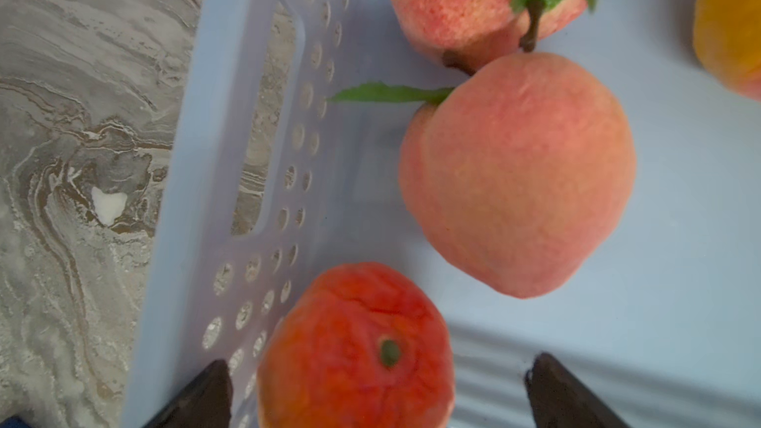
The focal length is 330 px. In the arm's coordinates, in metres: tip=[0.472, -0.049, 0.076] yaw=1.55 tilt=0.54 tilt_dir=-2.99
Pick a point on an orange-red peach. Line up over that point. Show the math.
Orange-red peach: at (358, 366)
Going straight down, the gripper lands at: (382, 369)
Gap right in the picture ≈ -0.006 m
Gap up in the picture ≈ 0.004 m
Picture right, in the arm's axes = (cos(yaw), sin(yaw)) = (cos(1.55), sin(1.55)) = (0.021, 1.000)
Picture up, in the arm's axes = (-sin(yaw), cos(yaw)) = (-1.000, 0.021)
Move = gap right · picture right + gap up · picture up = -0.006 · (0.021, 1.000) + 0.004 · (-1.000, 0.021) = (-0.004, -0.006) m
Target = tip + move = (0.472, -0.049) + (-0.004, -0.006) = (0.468, -0.055) m
Distance to move = √((-0.004)² + (-0.006)²) = 0.007 m
Lined up already (within 0.02 m)? 0.007 < 0.02, so yes
